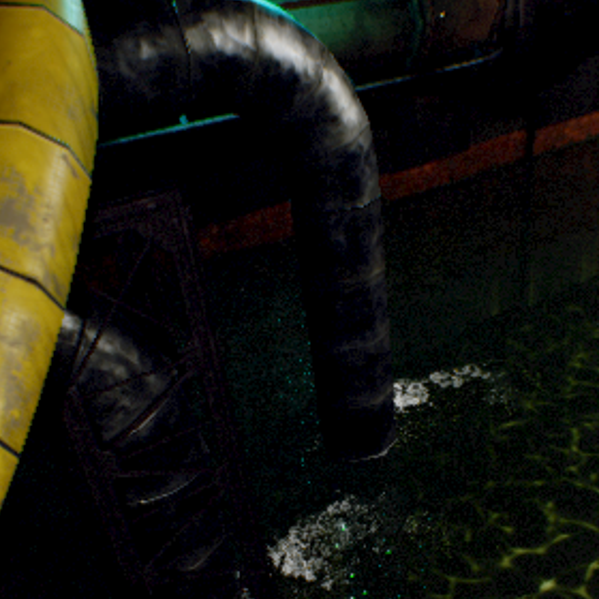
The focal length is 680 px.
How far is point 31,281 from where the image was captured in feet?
6.83

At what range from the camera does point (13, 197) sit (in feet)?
7.07

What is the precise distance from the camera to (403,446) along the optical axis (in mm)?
11761

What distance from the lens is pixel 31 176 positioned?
222 cm

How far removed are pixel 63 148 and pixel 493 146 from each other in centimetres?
1191

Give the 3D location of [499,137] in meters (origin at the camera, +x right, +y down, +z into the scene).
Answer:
(3.69, -2.77, 13.25)

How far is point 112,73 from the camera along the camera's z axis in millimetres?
3670

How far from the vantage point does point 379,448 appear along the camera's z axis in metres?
5.38

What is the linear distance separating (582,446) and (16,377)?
38.0 feet

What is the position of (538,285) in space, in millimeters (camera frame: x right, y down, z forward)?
(5120, -175, 14759)

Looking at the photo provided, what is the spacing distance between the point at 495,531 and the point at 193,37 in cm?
863

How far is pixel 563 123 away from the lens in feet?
45.3

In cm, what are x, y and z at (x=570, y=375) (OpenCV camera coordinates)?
(543, 158, 1340)

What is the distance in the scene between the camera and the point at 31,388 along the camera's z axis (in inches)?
79.0

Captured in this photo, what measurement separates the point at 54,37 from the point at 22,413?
129 centimetres

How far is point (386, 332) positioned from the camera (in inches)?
204
